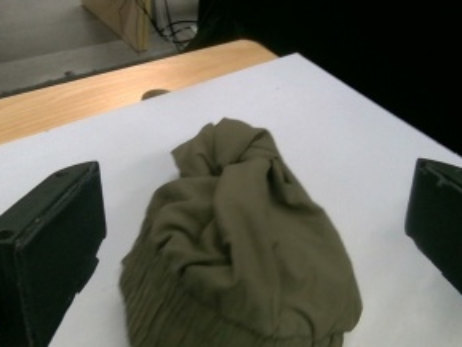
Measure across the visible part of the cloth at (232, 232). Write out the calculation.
Physical size ≈ 11.3 cm
Edge pixels: (139, 232), (336, 232)
Apparent size = 336 - 139 = 197 px
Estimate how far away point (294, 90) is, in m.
0.484
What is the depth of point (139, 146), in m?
0.348
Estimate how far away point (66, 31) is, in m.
1.698
